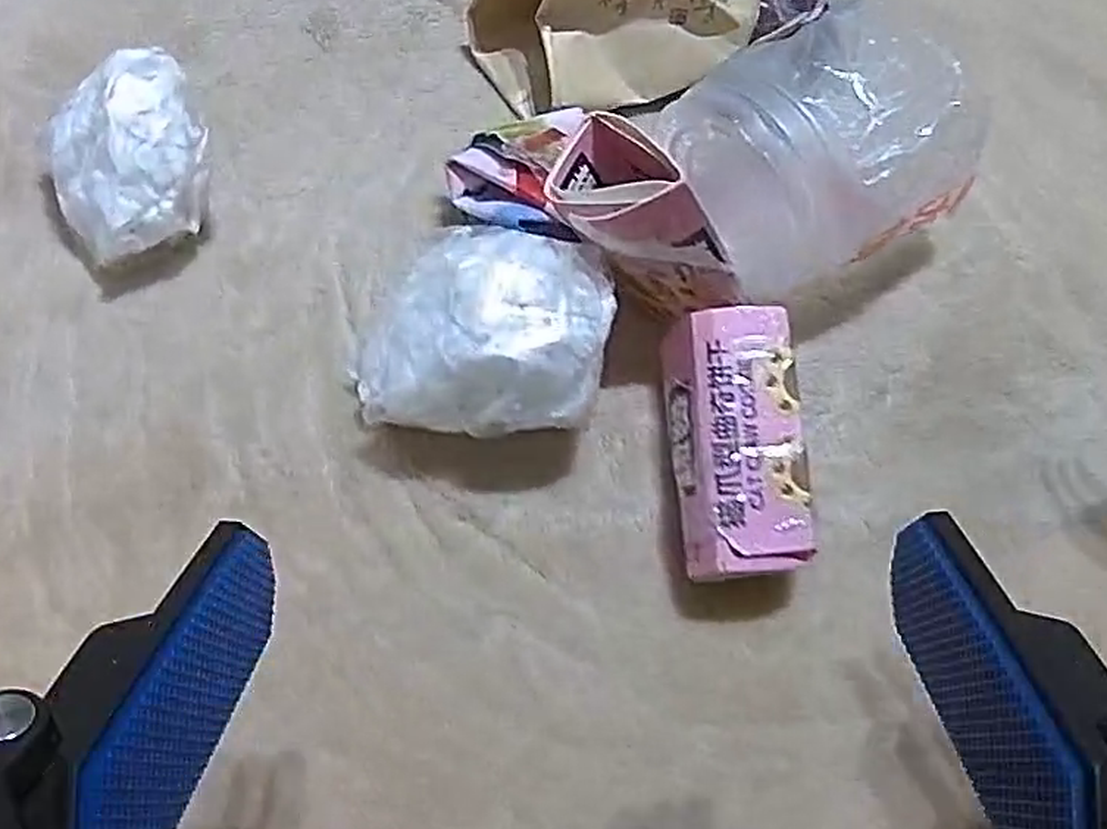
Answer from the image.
Operator: Tell me: the brown paper bag seen at (x=596, y=9) or the pink cookie box seen at (x=734, y=421), which is nearer the camera?
A) the pink cookie box
B) the brown paper bag
Robot: A) the pink cookie box
Operator: How far should the jaws open to grab the pink cookie box seen at (x=734, y=421)?
A) 3.2 centimeters
B) 1.5 centimeters
Robot: A) 3.2 centimeters
Operator: Length of the pink cookie box seen at (x=734, y=421)?
A) 6.5 centimeters
B) 3.2 centimeters
Robot: A) 6.5 centimeters
